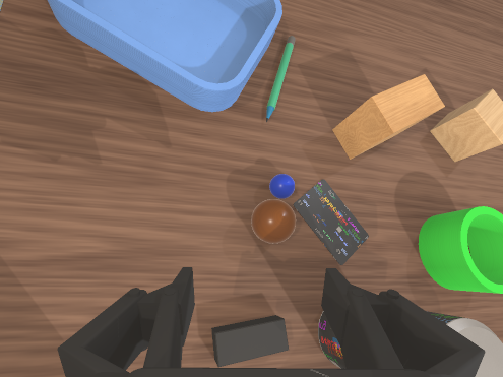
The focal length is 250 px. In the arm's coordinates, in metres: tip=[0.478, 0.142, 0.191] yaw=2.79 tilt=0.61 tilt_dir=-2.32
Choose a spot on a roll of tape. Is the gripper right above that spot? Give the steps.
Roll of tape: at (485, 247)
Where the gripper would land, going straight down: (219, 278)
Gap right in the image ≈ 0.331 m
Gap up in the image ≈ 0.036 m
Image right, in the arm's axes = (cos(yaw), sin(yaw)) = (cos(2.79), sin(2.79)) = (-0.939, 0.344)
Image up, in the arm's axes = (-sin(yaw), cos(yaw)) = (-0.344, -0.939)
Move = gap right × image right + gap up × image up = 0.331 × (-0.939, 0.344) + 0.036 × (-0.344, -0.939) = (-0.323, 0.080) m
Target = tip + move = (0.478, 0.142) + (-0.323, 0.080) = (0.155, 0.222) m
Distance to move = √((-0.323)² + 0.080²) = 0.333 m
Lined up (within 0.02 m)? 0.333 ≥ 0.02, so no
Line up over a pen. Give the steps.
Pen: at (279, 76)
Where the gripper would land, going straight down: (219, 278)
Gap right in the image ≈ 0.066 m
Gap up in the image ≈ 0.231 m
Image right, in the arm's axes = (cos(yaw), sin(yaw)) = (cos(2.79), sin(2.79)) = (-0.939, 0.344)
Image up, in the arm's axes = (-sin(yaw), cos(yaw)) = (-0.344, -0.939)
Move = gap right × image right + gap up × image up = 0.066 × (-0.939, 0.344) + 0.231 × (-0.344, -0.939) = (-0.141, -0.194) m
Target = tip + move = (0.478, 0.142) + (-0.141, -0.194) = (0.337, -0.052) m
Distance to move = √((-0.141)² + (-0.194)²) = 0.240 m
Already lined up (within 0.02 m)? 0.240 ≥ 0.02, so no
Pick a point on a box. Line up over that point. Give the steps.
Box: at (249, 339)
Where the gripper would land, going straight down: (219, 278)
Gap right in the image ≈ 0.023 m
Gap up in the image ≈ -0.050 m
Image right, in the arm's axes = (cos(yaw), sin(yaw)) = (cos(2.79), sin(2.79)) = (-0.939, 0.344)
Image up, in the arm's axes = (-sin(yaw), cos(yaw)) = (-0.344, -0.939)
Move = gap right × image right + gap up × image up = 0.023 × (-0.939, 0.344) + (-0.050) × (-0.344, -0.939) = (-0.004, 0.055) m
Target = tip + move = (0.478, 0.142) + (-0.004, 0.055) = (0.474, 0.197) m
Distance to move = √((-0.004)² + 0.055²) = 0.055 m
Already lined up (within 0.02 m)? 0.055 ≥ 0.02, so no
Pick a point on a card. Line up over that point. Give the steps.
Card: at (331, 222)
Where the gripper would land, going straight down: (219, 278)
Gap right in the image ≈ 0.126 m
Gap up in the image ≈ 0.060 m
Image right, in the arm's axes = (cos(yaw), sin(yaw)) = (cos(2.79), sin(2.79)) = (-0.939, 0.344)
Image up, in the arm's axes = (-sin(yaw), cos(yaw)) = (-0.344, -0.939)
Move = gap right × image right + gap up × image up = 0.126 × (-0.939, 0.344) + 0.060 × (-0.344, -0.939) = (-0.139, -0.013) m
Target = tip + move = (0.478, 0.142) + (-0.139, -0.013) = (0.339, 0.129) m
Distance to move = √((-0.139)² + (-0.013)²) = 0.140 m
Already lined up (within 0.02 m)? 0.140 ≥ 0.02, so no
